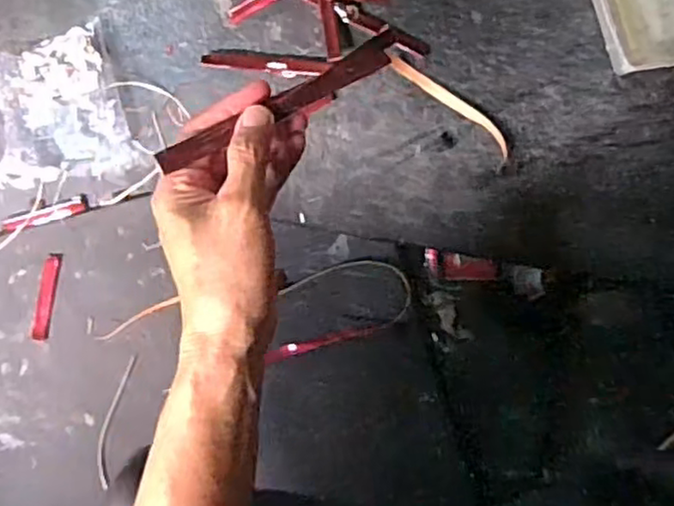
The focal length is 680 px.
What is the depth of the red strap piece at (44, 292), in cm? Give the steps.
Opposite edges: (54, 254), (38, 341)
Real size ≈ 8.4 cm
Size in pixels = √((54 - 38)² + (341 - 254)²) = 88 px
Depth = focal length · real size / size in pixels = 680 · 8.4 / 88 = 64.9 cm
